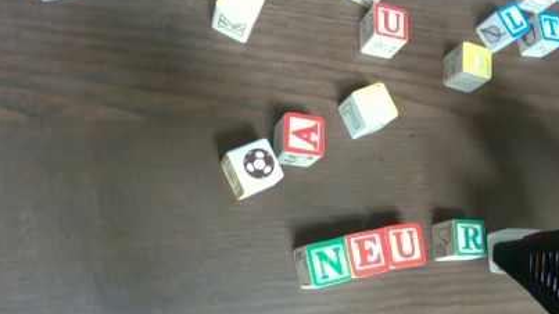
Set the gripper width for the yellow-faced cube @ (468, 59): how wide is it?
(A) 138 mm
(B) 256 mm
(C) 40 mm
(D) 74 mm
(C)
